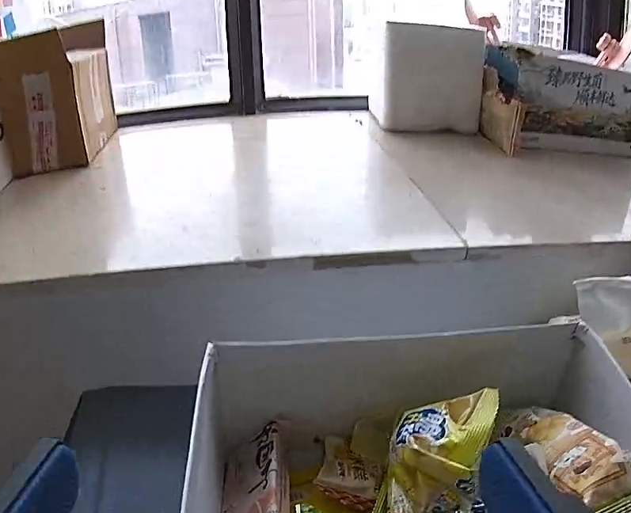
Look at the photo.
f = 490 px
the white cardboard box at (x=371, y=379)/the biscuit pack at (x=585, y=462) closer to camera	The biscuit pack
point (x=629, y=1)/the wide stone windowsill at (x=292, y=181) closer to camera	The wide stone windowsill at (x=292, y=181)
the yellow-and-blue bag at (x=439, y=442)/point (x=190, y=495) closer to camera	Point (x=190, y=495)
point (x=255, y=46)/point (x=621, y=317) closer to camera	Point (x=621, y=317)
point (x=537, y=188)/point (x=51, y=459) closer to camera	Point (x=51, y=459)
range to point (x=47, y=416)	44.7 centimeters
distance the wide stone windowsill at (x=292, y=181) to the yellow-and-blue bag at (x=439, y=442)	36.3 centimeters
